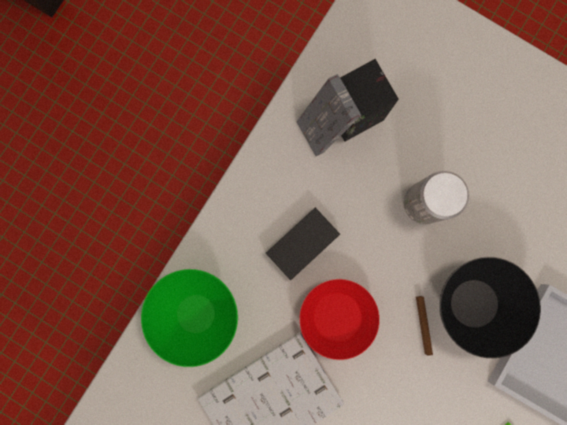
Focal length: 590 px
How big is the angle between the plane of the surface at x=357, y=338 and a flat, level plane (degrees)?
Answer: 52
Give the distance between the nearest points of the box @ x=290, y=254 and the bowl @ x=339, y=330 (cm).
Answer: 3.4
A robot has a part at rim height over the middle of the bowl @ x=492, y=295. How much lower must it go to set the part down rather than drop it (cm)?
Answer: 7.0
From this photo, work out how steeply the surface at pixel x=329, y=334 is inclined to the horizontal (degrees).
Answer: 1
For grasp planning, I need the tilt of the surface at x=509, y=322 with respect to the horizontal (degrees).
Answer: 59
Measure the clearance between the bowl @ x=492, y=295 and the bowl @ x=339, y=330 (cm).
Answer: 8.5
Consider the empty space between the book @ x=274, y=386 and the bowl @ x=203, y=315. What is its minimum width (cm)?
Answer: 5.0
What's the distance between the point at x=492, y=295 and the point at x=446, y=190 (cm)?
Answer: 21.1
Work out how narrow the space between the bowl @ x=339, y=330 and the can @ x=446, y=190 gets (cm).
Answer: 13.0
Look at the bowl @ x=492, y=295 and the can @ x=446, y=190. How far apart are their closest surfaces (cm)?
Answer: 6.6
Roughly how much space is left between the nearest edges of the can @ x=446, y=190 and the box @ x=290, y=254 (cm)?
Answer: 10.8
